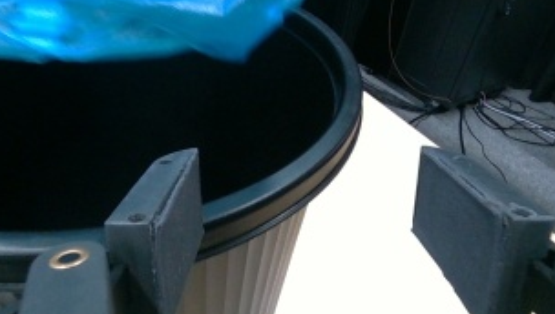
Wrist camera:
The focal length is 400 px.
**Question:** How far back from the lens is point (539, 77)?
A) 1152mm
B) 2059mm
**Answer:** B

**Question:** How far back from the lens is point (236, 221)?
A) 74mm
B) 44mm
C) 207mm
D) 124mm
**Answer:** D

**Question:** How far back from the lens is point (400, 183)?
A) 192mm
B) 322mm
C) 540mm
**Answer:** C

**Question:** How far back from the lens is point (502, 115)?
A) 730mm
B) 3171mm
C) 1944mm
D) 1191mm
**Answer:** C

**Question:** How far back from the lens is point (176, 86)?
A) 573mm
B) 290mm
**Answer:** B

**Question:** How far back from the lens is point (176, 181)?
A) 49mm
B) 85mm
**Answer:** B

